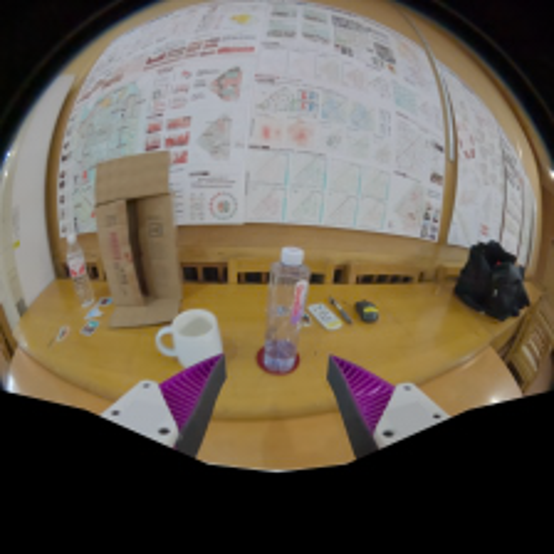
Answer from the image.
<question>Which sits further from the lens, the slim bottle at <290, 278> or the cardboard box?</question>
<answer>cardboard box</answer>
<question>Compared to 7 centimetres, is the slim bottle at <290, 278> wider?</question>
<answer>Nope</answer>
<question>Guess how far the white cup is from the lens. I need it in centimetres. Digits only.</question>
<answer>33.4</answer>
<question>Now find how far the slim bottle at <290, 278> is from the cardboard box at <137, 228>. I need it in centimetres. Digits only.</question>
<answer>44.3</answer>
